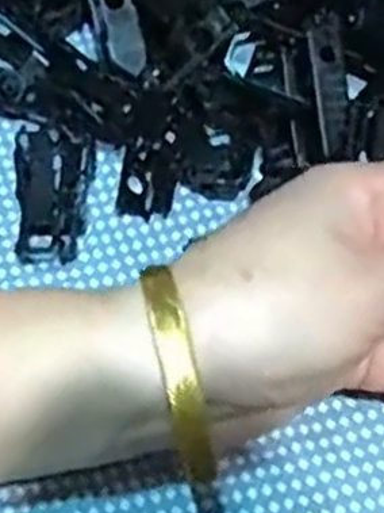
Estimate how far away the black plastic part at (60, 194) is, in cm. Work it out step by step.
Edge pixels: (50, 125), (47, 262)
Physical size ≈ 4.7 cm
Apparent size = sqrt((50 - 47)^2 + (262 - 125)^2) = 137 px
Focal length ≈ 880 px
Depth = focal length * physical size / apparent size = 880 * 4.7 / 137 = 30.2 cm
